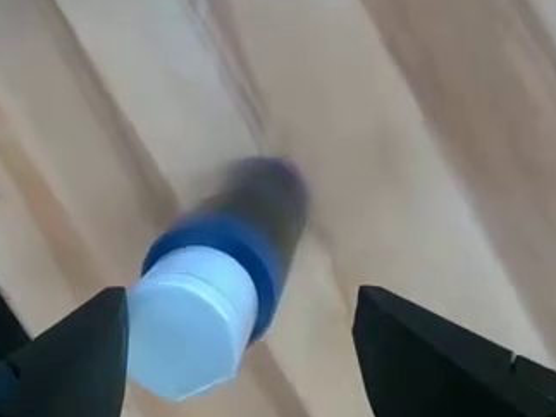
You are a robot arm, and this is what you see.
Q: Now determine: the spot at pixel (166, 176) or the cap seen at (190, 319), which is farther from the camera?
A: It would be the spot at pixel (166, 176).
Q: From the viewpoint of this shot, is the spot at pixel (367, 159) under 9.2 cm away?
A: No
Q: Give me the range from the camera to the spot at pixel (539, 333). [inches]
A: That's 8.1 in.
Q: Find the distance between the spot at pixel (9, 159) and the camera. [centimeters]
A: Around 21.0 cm.
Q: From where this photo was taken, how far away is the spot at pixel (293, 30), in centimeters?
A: 18.5 cm from the camera.
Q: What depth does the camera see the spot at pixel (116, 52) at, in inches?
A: The spot at pixel (116, 52) sits about 7.6 in away.
